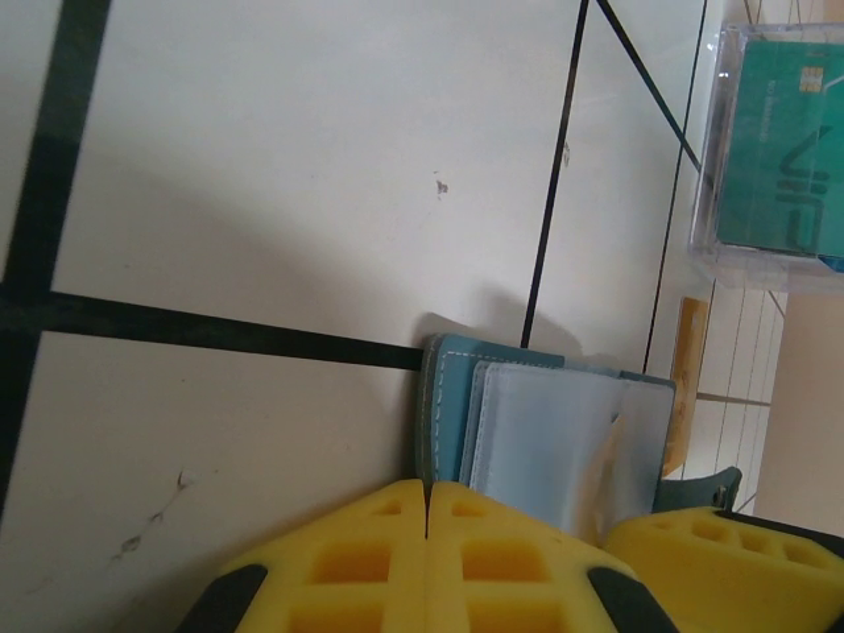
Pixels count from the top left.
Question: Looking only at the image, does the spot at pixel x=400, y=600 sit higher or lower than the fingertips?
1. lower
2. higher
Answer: 1

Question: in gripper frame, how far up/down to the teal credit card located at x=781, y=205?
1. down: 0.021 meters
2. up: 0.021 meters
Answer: 2

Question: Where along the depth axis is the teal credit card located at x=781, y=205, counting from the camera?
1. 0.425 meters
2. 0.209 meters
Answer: 2

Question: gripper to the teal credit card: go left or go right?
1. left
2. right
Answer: 2

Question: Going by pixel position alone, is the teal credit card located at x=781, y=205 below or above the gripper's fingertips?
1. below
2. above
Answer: 2

